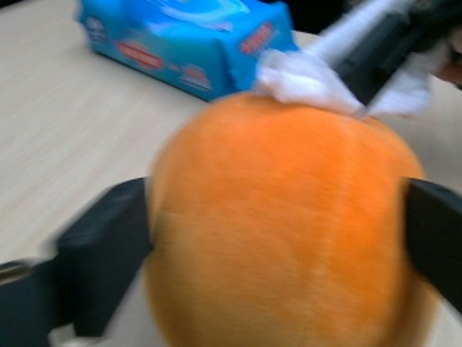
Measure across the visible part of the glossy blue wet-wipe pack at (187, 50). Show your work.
True span ≈ 21.2 cm
Edge pixels: (94, 50), (293, 50)
Span in the image = 293 - 94 = 199 px
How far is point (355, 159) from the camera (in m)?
0.099
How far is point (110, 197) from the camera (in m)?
0.077
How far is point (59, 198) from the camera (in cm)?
20.7
